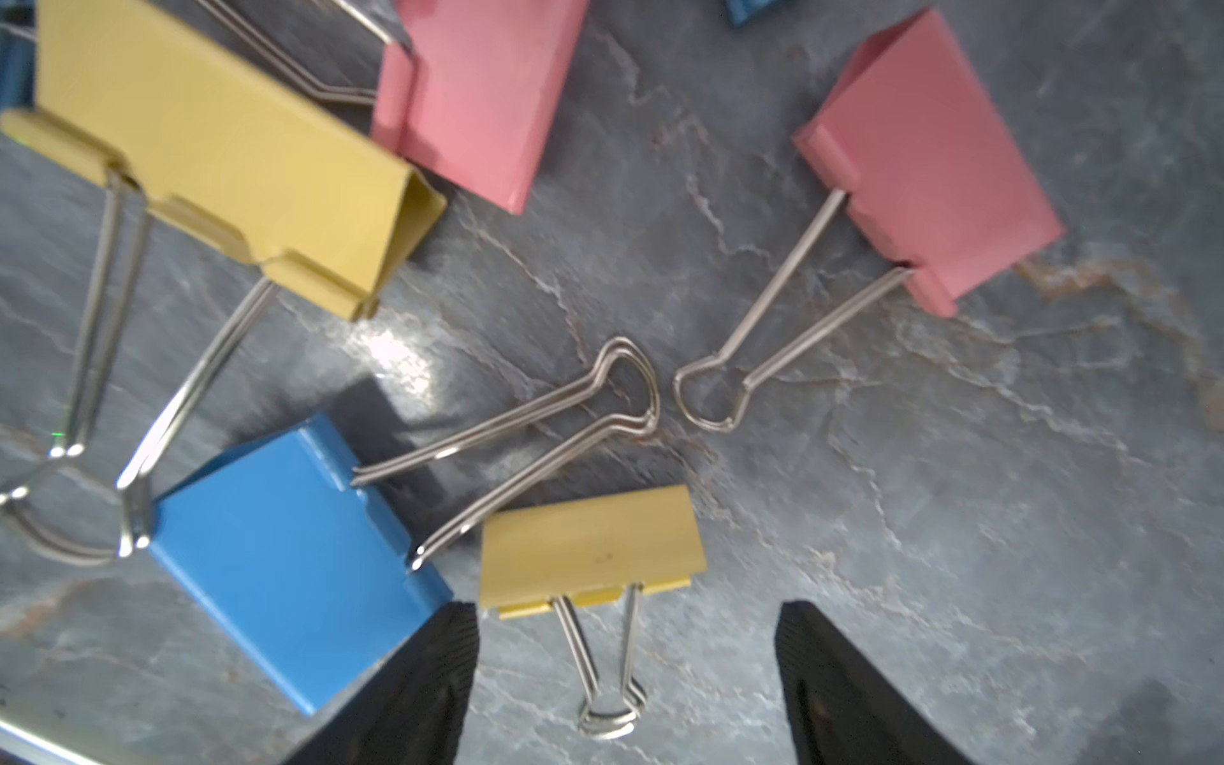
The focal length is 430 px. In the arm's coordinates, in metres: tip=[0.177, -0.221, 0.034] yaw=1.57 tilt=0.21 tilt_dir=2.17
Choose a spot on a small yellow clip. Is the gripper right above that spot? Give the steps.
Small yellow clip: pixel (591, 546)
Where the gripper would land: (601, 544)
Offset right in the image: about -0.004 m
Offset up in the image: about 0.012 m
Image right, in the arm's axes = (cos(yaw), sin(yaw)) = (cos(1.57), sin(1.57)) = (0.001, 1.000)
Image up, in the arm's axes = (-sin(yaw), cos(yaw)) = (-1.000, 0.001)
Move = offset right * image right + offset up * image up = -0.004 * (0.001, 1.000) + 0.012 * (-1.000, 0.001) = (-0.012, -0.004) m
New position = tip + move = (0.177, -0.221) + (-0.012, -0.004) = (0.165, -0.225) m
Distance to move = sqrt((-0.012)^2 + (-0.004)^2) = 0.013 m
Lined up (within 0.02 m)? 0.013 < 0.02, so yes
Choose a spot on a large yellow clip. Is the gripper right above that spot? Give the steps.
Large yellow clip: pixel (225, 160)
Where the gripper would land: (601, 544)
Offset right in the image: about -0.058 m
Offset up in the image: about 0.087 m
Image right, in the arm's axes = (cos(yaw), sin(yaw)) = (cos(1.57), sin(1.57)) = (0.001, 1.000)
Image up, in the arm's axes = (-sin(yaw), cos(yaw)) = (-1.000, 0.001)
Move = offset right * image right + offset up * image up = -0.058 * (0.001, 1.000) + 0.087 * (-1.000, 0.001) = (-0.087, -0.058) m
New position = tip + move = (0.177, -0.221) + (-0.087, -0.058) = (0.090, -0.279) m
Distance to move = sqrt((-0.087)^2 + (-0.058)^2) = 0.105 m
Lined up (within 0.02 m)? 0.105 >= 0.02, so no
